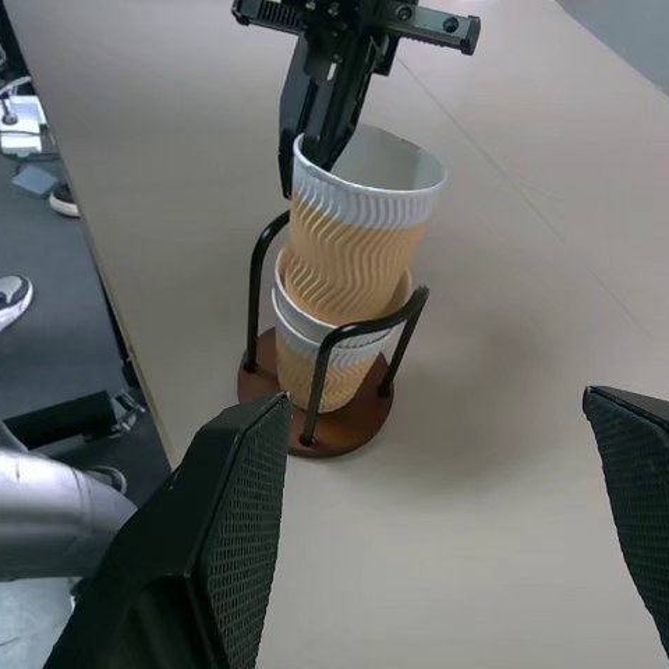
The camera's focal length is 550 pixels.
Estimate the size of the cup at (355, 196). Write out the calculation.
Physical size ≈ 9.3 cm
Edge pixels: (306, 312), (383, 131)
Apparent size = √((383 − 306)² + (312 − 131)²) = 197 px
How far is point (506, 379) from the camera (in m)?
0.41
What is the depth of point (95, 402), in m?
0.99
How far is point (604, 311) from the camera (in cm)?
48.5
